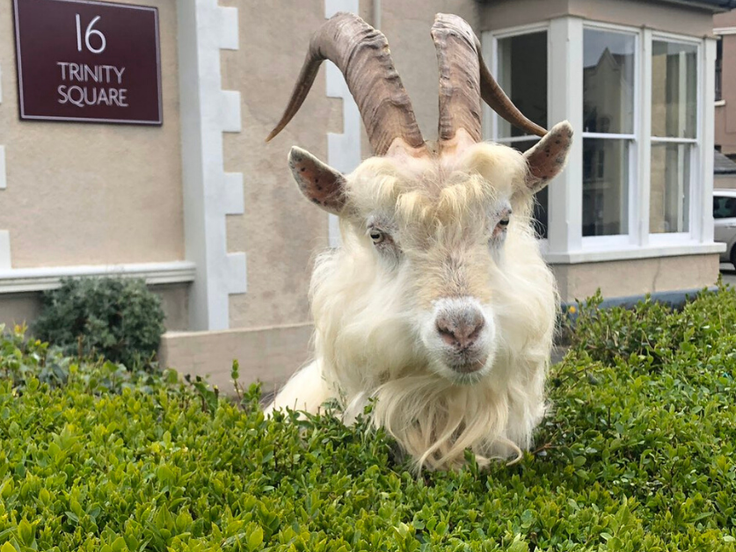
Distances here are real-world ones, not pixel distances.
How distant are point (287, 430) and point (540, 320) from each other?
34.4 inches

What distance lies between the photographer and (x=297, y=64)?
772 cm

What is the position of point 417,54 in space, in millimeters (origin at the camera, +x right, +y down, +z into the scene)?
(511, -2310, 8714)

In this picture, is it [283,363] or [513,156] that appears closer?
[513,156]

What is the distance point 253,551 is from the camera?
1.79 meters

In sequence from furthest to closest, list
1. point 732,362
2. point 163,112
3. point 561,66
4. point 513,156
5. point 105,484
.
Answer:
1. point 561,66
2. point 163,112
3. point 732,362
4. point 513,156
5. point 105,484

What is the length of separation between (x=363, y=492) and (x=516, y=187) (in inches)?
44.7

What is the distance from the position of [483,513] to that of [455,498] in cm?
9

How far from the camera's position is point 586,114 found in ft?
31.6

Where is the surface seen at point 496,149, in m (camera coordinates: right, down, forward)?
(0.40, -0.40, 2.64)

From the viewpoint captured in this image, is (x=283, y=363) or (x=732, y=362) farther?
(x=283, y=363)

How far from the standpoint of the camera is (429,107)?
883cm

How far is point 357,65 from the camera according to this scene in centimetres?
295

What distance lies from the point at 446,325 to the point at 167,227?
548 centimetres

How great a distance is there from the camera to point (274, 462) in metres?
2.51

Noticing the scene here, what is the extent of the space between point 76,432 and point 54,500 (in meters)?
0.70

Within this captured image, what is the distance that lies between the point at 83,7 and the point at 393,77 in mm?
4735

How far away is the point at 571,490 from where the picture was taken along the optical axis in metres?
2.46

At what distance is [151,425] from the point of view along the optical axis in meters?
2.85

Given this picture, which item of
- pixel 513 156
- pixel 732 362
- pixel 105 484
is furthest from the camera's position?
pixel 732 362

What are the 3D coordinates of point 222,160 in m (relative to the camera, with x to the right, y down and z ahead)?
(-1.28, -1.02, 7.26)

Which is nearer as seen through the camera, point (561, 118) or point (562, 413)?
point (562, 413)

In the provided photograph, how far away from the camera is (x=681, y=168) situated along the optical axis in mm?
10516
